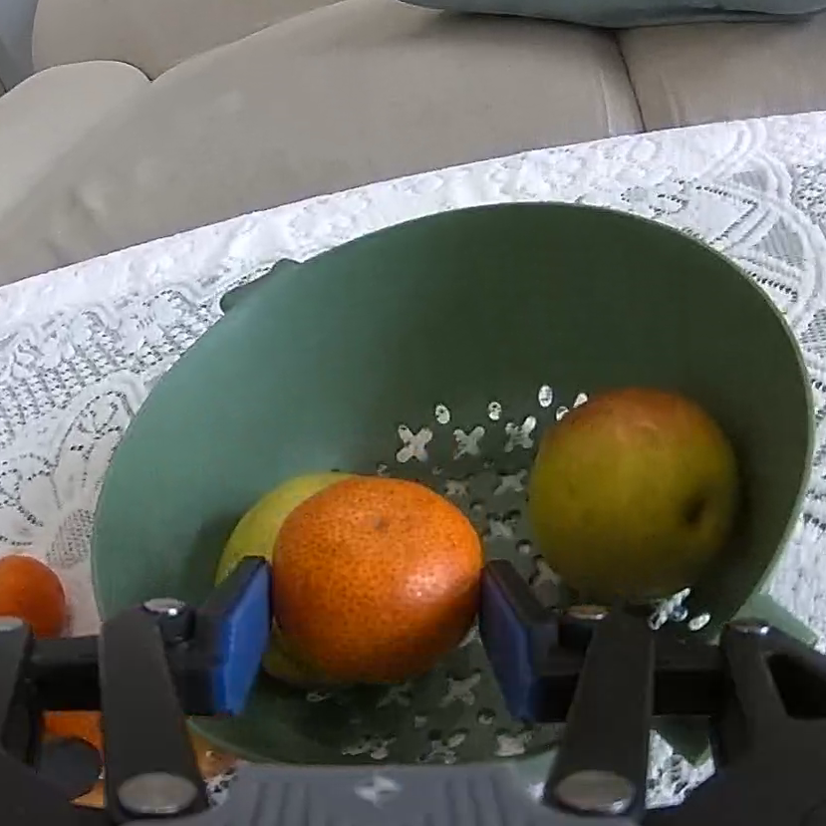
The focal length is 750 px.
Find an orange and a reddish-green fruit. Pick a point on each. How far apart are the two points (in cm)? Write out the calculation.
Orange: pixel (376, 591), depth ~ 12.7 cm
Reddish-green fruit: pixel (635, 491), depth ~ 18.0 cm
Offset across the image ~ 6.6 cm
Depth offset = 18.0 - 12.7 = 5.3 cm
Distance = sqrt(offset across the image**2 + depth offset**2) = sqrt(6.6**2 + 5.3**2) = 8.5 cm
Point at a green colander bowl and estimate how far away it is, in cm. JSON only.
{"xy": [777, 367], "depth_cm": 16.8}
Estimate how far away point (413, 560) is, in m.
0.129
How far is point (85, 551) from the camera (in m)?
0.319
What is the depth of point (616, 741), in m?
0.065
